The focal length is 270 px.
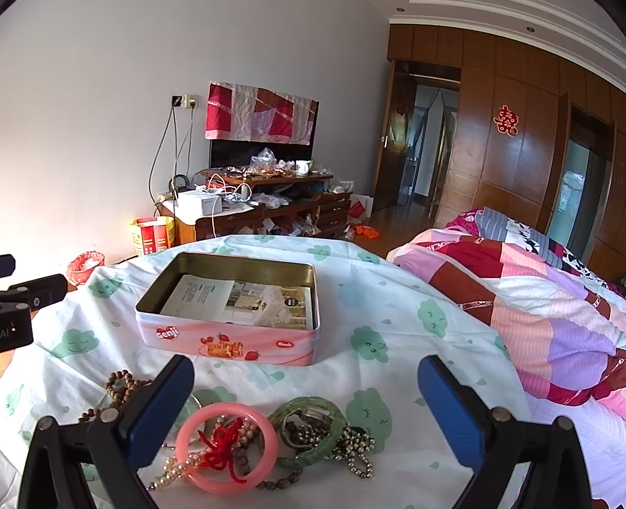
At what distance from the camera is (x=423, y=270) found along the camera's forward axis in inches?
24.53

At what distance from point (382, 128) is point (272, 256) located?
3.186 metres

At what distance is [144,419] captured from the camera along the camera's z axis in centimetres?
5.6

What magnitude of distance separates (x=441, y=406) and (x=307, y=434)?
0.445 feet

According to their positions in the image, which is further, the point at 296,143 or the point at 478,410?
the point at 296,143

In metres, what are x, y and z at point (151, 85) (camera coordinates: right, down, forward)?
(-0.883, -0.982, 1.090)

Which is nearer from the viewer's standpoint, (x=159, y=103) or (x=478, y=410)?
(x=478, y=410)

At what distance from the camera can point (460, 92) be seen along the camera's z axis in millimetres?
2301

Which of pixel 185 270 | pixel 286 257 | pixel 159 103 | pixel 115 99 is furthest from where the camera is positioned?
pixel 159 103

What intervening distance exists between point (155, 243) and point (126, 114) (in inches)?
30.02

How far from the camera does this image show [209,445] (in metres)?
0.143

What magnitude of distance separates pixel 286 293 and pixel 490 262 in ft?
2.273

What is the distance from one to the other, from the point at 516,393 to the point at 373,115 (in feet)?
10.452

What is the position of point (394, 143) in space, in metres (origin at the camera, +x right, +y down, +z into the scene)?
(1.099, -1.499, 3.294)

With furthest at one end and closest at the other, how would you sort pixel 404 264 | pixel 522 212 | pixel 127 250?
1. pixel 522 212
2. pixel 127 250
3. pixel 404 264

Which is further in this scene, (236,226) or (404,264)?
(236,226)

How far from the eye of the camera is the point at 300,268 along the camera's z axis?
380mm

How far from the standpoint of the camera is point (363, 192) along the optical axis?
10.460 ft

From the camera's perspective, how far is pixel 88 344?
20.6cm

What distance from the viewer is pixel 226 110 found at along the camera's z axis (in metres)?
1.355

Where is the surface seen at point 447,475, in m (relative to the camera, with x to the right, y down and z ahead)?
(0.116, 0.178, 0.144)

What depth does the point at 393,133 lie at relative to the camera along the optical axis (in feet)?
10.396

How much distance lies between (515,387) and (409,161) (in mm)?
4319
